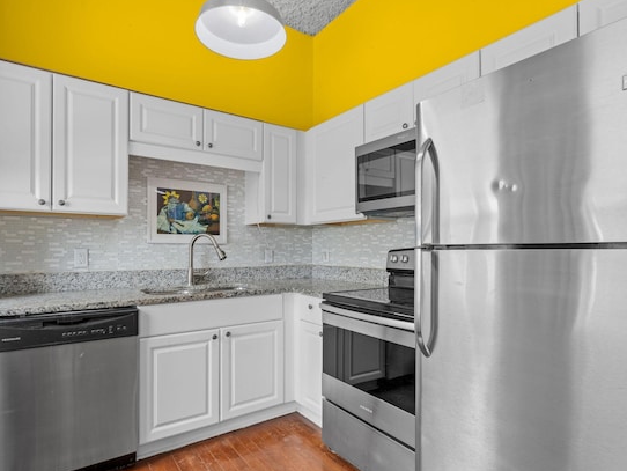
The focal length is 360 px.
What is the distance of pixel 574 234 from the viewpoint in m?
0.96

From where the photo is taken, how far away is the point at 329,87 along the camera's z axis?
321cm

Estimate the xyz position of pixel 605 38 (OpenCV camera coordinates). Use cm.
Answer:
(72, -48, 93)

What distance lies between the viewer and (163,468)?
5.96 ft

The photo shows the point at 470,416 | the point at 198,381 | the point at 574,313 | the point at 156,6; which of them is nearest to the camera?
the point at 574,313

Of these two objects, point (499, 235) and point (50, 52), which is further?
point (50, 52)

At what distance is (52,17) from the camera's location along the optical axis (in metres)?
2.19

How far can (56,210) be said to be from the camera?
192cm

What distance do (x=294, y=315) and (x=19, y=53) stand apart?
226 centimetres

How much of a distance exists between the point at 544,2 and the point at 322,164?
1509 mm

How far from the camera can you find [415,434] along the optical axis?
1.37 m

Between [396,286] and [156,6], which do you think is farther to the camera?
[156,6]

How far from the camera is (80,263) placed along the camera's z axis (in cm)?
220

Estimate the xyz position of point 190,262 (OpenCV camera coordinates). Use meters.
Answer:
(-0.87, 0.19, 2.48)

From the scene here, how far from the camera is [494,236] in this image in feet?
3.64

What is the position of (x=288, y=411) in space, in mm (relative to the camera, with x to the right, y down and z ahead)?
(-175, 1224, 2427)

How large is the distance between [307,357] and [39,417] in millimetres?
1420

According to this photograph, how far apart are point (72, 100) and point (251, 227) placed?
57.4 inches

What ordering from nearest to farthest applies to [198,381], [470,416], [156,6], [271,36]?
[470,416], [271,36], [198,381], [156,6]

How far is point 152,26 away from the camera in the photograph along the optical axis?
99.7 inches

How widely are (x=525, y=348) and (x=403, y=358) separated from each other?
0.61 meters

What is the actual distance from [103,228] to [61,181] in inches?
17.9
